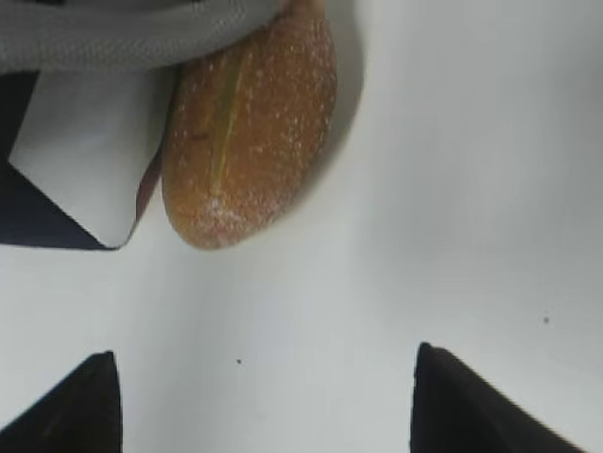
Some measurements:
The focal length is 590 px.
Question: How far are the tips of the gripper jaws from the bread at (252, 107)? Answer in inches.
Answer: It's 5.5 in.

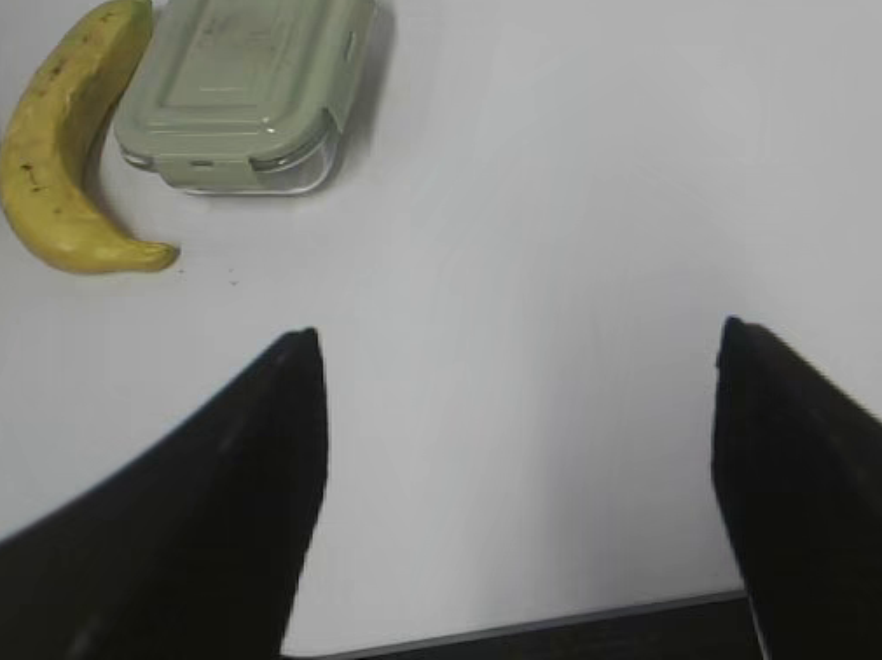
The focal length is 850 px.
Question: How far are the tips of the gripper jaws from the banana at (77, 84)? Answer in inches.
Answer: It's 16.6 in.

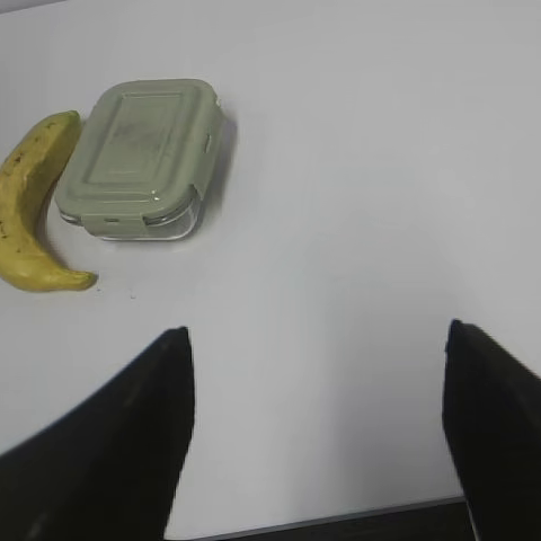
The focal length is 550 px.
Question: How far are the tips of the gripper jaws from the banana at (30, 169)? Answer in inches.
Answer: It's 16.6 in.

